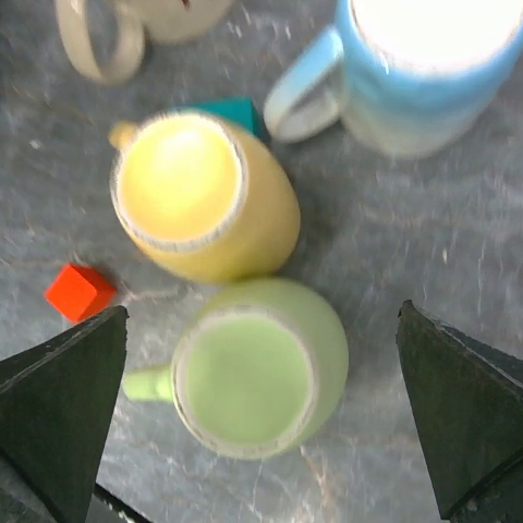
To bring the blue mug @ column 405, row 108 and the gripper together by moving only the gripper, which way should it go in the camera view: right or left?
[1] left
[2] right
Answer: 2
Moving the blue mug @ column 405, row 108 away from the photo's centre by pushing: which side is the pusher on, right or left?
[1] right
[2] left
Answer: 2
